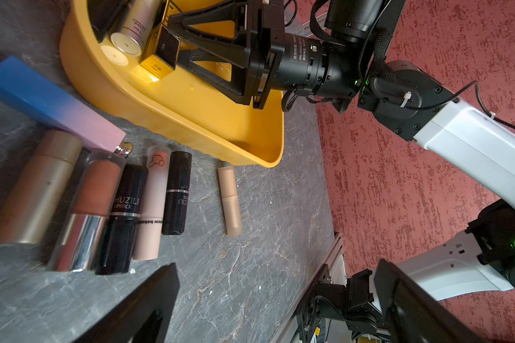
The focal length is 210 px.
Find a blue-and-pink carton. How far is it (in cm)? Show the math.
Pixel: (46, 100)
Edge pixels: (43, 123), (61, 89)
Span in pixels = sqrt((61 - 43)^2 + (123 - 89)^2) = 38 px
Real span ≈ 2.4 cm
Depth = focal length * real span / span in pixels = 210 * 2.4 / 38 = 13.3 cm
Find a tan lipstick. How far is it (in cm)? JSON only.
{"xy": [229, 200], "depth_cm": 26.5}
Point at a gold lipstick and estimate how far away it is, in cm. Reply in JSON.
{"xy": [157, 64], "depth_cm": 20.1}
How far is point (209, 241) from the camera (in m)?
0.249
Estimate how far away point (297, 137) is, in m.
0.552
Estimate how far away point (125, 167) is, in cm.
16.9
